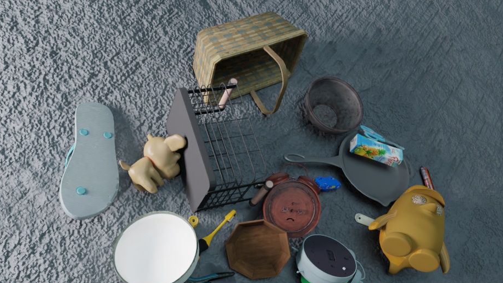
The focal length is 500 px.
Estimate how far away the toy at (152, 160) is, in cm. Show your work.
Edges: (132, 184), (183, 136)
Real span across the line of sight ≈ 13.5 cm
Apparent span = sqrt((183 - 132)^2 + (184 - 136)^2) = 70 px
Depth = focal length * real span / apparent span = 500 * 13.5 / 70 = 96.4 cm
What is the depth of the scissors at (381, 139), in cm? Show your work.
Edges: (360, 125), (404, 149)
Real span across the line of sight ≈ 12.3 cm
Apparent span = sqrt((404 - 360)^2 + (149 - 125)^2) = 50 px
Depth = focal length * real span / apparent span = 500 * 12.3 / 50 = 123.0 cm
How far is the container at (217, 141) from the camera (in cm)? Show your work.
Edges: (202, 88), (229, 204)
Real span across the line of sight ≈ 23.7 cm
Apparent span = sqrt((229 - 202)^2 + (204 - 88)^2) = 119 px
Depth = focal length * real span / apparent span = 500 * 23.7 / 119 = 99.6 cm
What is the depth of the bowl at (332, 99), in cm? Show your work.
Edges: (303, 105), (363, 106)
Real span across the line of sight ≈ 14.1 cm
Apparent span = sqrt((363 - 303)^2 + (106 - 105)^2) = 60 px
Depth = focal length * real span / apparent span = 500 * 14.1 / 60 = 117.5 cm
